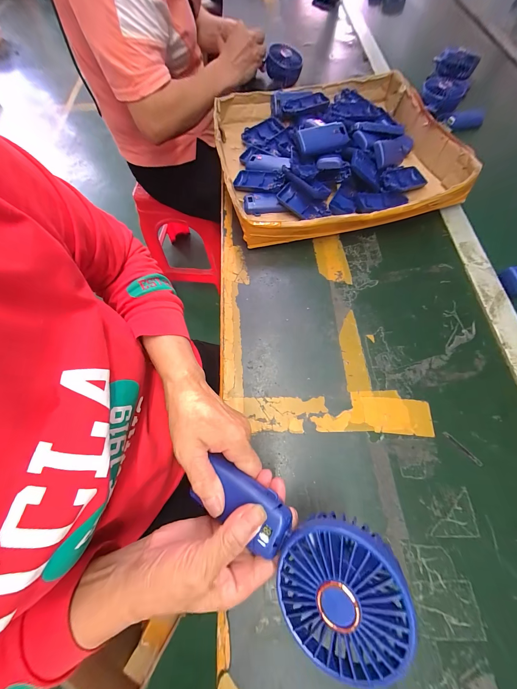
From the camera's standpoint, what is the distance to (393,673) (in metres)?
0.149

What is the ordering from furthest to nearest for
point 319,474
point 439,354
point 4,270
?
point 439,354 → point 319,474 → point 4,270

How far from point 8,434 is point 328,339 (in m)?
0.338

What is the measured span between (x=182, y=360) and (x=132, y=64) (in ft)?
1.760

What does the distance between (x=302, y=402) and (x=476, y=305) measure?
0.307m

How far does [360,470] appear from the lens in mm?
297

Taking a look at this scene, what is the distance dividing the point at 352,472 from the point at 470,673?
0.613 ft

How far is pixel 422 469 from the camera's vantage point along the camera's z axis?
0.296 metres

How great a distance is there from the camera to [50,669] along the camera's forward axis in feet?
0.615

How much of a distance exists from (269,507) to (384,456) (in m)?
0.175

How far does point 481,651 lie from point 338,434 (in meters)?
0.224

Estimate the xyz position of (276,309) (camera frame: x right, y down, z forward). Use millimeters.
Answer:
(27, -54, 383)

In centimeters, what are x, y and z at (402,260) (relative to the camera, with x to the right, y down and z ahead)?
(23.8, -13.9, 40.9)

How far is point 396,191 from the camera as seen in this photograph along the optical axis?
0.429 meters

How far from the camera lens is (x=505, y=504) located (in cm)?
28.0

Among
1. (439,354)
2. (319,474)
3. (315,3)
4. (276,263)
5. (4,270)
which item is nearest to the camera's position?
(4,270)

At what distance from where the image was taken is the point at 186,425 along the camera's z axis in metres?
0.229

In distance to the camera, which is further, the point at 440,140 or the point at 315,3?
the point at 315,3

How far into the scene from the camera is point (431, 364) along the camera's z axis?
344 millimetres

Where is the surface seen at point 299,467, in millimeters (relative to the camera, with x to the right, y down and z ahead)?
(49, 147, 298)

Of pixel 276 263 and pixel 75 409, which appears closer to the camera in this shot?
pixel 75 409

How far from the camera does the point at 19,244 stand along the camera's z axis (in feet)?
0.482

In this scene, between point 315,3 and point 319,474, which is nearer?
point 319,474
